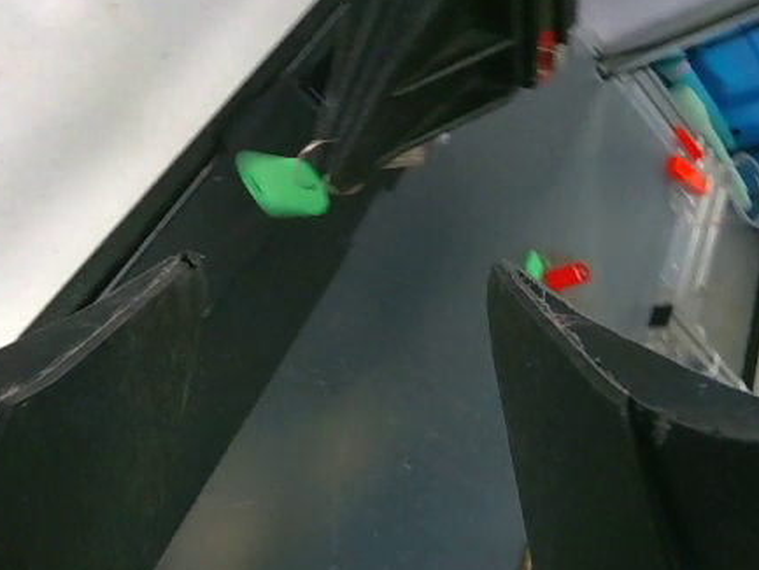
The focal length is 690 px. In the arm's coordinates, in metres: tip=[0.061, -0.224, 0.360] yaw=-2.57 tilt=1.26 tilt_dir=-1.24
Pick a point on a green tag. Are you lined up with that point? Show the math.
Green tag: at (284, 185)
Spot straight below the gripper: (24, 350)
Gap right in the picture ≈ 0.024 m
Gap up in the picture ≈ 0.043 m
Picture right, in the arm's axes = (cos(yaw), sin(yaw)) = (cos(-2.57), sin(-2.57)) = (-0.841, -0.541)
Picture up, in the arm's axes = (-sin(yaw), cos(yaw)) = (0.541, -0.841)
Move = gap right * picture right + gap up * picture up = 0.024 * (-0.841, -0.541) + 0.043 * (0.541, -0.841) = (0.003, -0.049) m
Goal = tip + move = (0.061, -0.224) + (0.003, -0.049) = (0.064, -0.273) m
Distance to move = sqrt(0.003^2 + (-0.049)^2) = 0.049 m
Lined up (within 0.02 m)? 0.049 >= 0.02, so no
